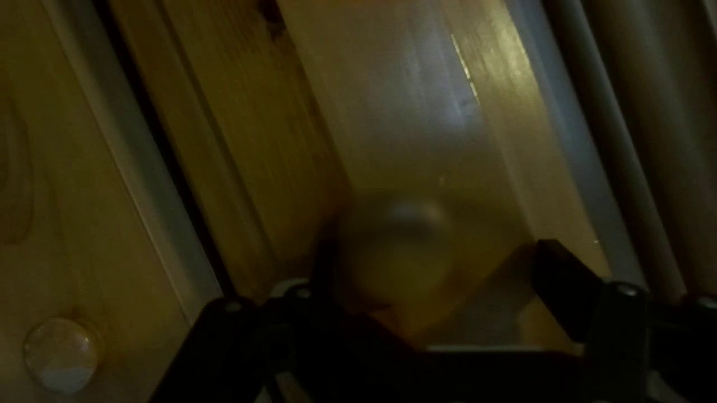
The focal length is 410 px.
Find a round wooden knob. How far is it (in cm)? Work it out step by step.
Position in the image: (60, 351)
Edge pixels: (27, 338), (94, 372)
Apparent span = √((94 - 27)² + (372 - 338)²) = 75 px
True span ≈ 4.3 cm
Depth = focal length · true span / apparent span = 410 · 4.3 / 75 = 23.5 cm
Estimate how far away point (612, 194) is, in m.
0.22
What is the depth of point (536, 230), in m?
0.15
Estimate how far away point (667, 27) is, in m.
0.17
